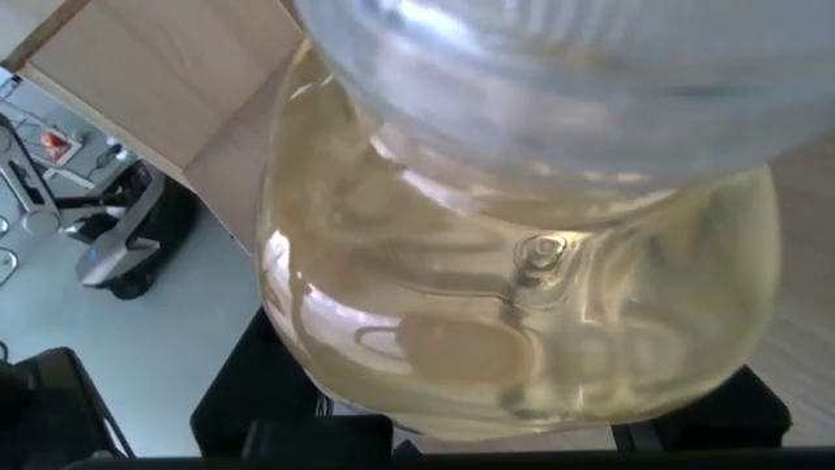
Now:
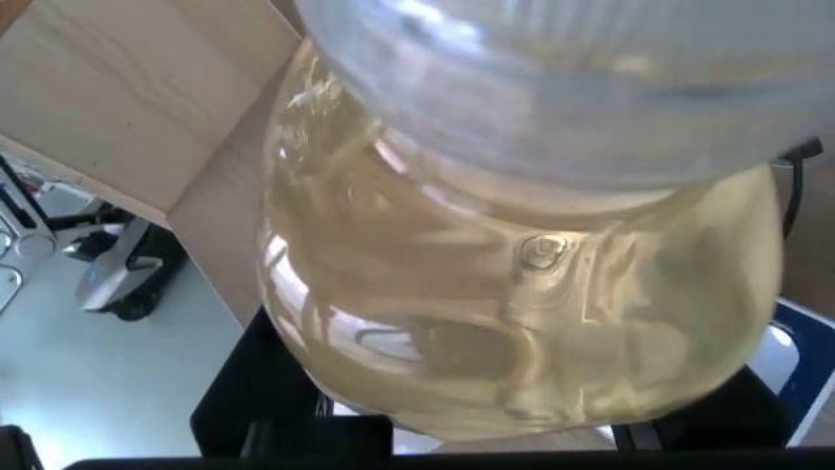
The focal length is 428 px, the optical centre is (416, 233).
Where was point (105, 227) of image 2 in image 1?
[107, 209]
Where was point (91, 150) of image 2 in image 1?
[130, 110]
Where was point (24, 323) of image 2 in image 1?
[18, 303]
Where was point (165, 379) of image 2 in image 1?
[156, 352]
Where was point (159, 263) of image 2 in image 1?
[157, 245]
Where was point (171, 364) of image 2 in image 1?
[163, 339]
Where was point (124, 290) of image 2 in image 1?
[122, 268]
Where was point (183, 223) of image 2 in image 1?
[199, 179]
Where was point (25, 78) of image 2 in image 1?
[87, 49]
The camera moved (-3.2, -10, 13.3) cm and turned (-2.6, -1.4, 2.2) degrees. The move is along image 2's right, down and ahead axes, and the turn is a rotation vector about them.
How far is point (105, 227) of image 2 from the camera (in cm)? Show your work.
Same point in image 1: (107, 209)
Lens distortion: small
Corrected for the turn = (107, 209) rotated by (2.6, 1.4, -2.2) degrees = (121, 202)
Disparity in y = 202 − 227 = -25 px
Pixels from centre = 202 − 233 = -31 px
Depth = (focal length × move down − pixels from centre × move ahead) ÷ disparity = (428 × (-10) − (-31) × 13.3) ÷ (-25) = (-4280 − (-412.3)) ÷ (-25) = -3867.7 ÷ (-25) = 154.7 cm
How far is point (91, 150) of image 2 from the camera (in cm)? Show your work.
Same point in image 1: (130, 110)
Lens distortion: small
Corrected for the turn = (130, 110) rotated by (2.6, 1.4, -2.2) degrees = (136, 102)
Disparity in y = 102 − 150 = -48 px
Pixels from centre = 102 − 233 = -131 px
Depth = (focal length × move down − pixels from centre × move ahead) ÷ disparity = (428 × (-10) − (-131) × 13.3) ÷ (-48) = (-4280 − (-1742.3)) ÷ (-48) = -2537.7 ÷ (-48) = 52.9 cm
